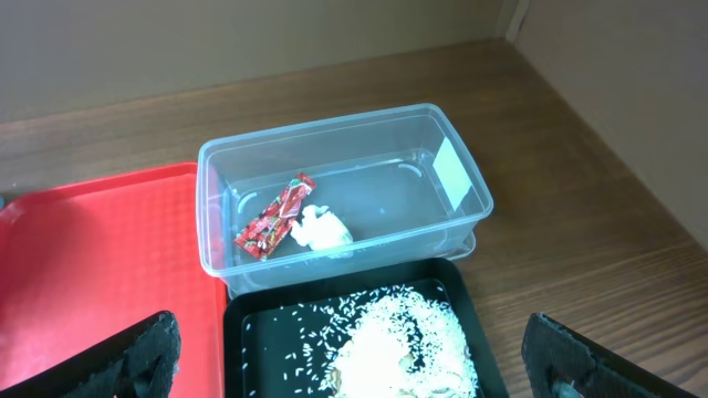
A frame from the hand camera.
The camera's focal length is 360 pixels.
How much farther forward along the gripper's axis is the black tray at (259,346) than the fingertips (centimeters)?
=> 22.2 centimeters.
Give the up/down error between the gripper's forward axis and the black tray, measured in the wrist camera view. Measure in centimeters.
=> Down by 24.6 centimeters.
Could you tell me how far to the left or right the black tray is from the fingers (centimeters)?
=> Left by 10.3 centimeters.
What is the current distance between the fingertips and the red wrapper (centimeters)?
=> 38.3 centimeters.
